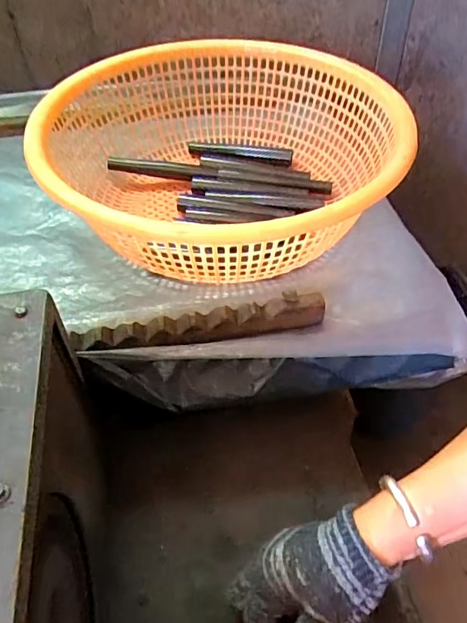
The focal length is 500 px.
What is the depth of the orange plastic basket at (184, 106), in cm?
58.8
